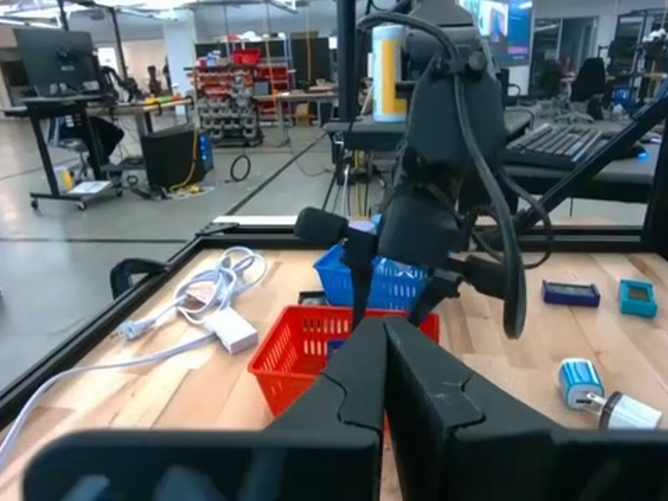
Prompt: I need to know which is nearer the camera, the point at column 391, row 464 or the point at column 567, row 80.
a: the point at column 391, row 464 b: the point at column 567, row 80
Response: a

Prompt: I need to know which is nearer the camera, the point at column 380, row 414 or the point at column 313, row 144.
a: the point at column 313, row 144 b: the point at column 380, row 414
Response: b

Prompt: I need to know which is nearer the camera, the point at column 244, row 208 or the point at column 184, row 66.
a: the point at column 184, row 66 b: the point at column 244, row 208
Response: b

Prompt: Could you estimate how far the point at column 24, row 237 is from the camera?
a: 10.96 m b: 6.18 m c: 3.49 m
Response: c

